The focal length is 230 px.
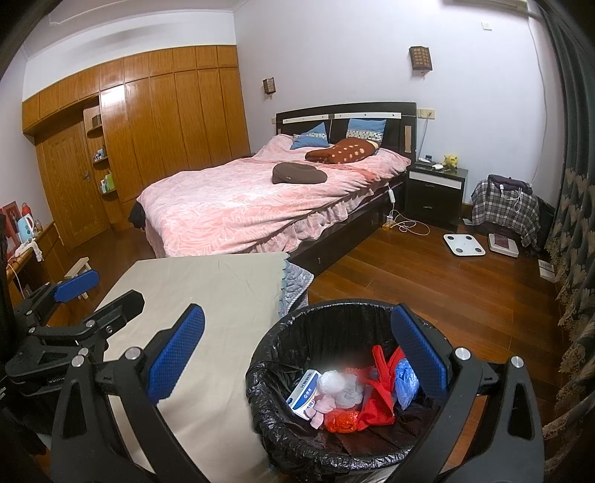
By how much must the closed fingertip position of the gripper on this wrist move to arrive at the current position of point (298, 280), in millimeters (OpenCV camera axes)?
(0, 78, 571)

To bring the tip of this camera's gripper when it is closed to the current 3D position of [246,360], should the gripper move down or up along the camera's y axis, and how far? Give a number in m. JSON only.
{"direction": "down", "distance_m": 0.167}

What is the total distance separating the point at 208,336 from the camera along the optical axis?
0.405 meters

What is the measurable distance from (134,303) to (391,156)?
203.0 centimetres

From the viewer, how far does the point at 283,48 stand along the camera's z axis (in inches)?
86.89

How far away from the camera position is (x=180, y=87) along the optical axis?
2.394m

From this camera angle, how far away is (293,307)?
0.766 metres

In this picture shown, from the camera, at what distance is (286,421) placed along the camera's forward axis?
23.7 centimetres

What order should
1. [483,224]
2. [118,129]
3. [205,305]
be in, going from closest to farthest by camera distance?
[205,305] < [483,224] < [118,129]

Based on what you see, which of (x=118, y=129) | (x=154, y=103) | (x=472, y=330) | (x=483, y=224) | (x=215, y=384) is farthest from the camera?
(x=154, y=103)

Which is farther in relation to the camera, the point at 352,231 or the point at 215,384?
the point at 352,231

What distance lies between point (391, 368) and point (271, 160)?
2.103 m

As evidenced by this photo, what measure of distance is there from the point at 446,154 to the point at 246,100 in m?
3.075

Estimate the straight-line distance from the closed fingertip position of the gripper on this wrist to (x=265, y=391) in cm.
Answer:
22.4

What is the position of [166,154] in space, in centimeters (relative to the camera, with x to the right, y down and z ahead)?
(-187.2, -126.7, 267.4)

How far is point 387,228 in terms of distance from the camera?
170.4 cm

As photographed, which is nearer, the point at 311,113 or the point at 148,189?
the point at 148,189

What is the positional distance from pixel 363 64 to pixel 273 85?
142.2 centimetres

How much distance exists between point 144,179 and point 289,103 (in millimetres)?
2241

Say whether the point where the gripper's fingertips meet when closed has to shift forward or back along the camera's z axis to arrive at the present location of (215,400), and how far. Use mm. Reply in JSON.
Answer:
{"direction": "forward", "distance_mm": 152}

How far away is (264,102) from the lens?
2.898 meters

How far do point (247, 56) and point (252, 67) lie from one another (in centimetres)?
27.4

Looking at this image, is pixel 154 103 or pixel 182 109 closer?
pixel 154 103

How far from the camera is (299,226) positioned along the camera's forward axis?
3.687ft

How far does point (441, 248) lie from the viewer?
4.526 feet

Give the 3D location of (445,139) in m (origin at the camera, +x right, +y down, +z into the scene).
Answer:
(1.293, -0.916, 1.539)

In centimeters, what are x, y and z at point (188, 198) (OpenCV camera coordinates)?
(-60.0, -24.7, 113.0)
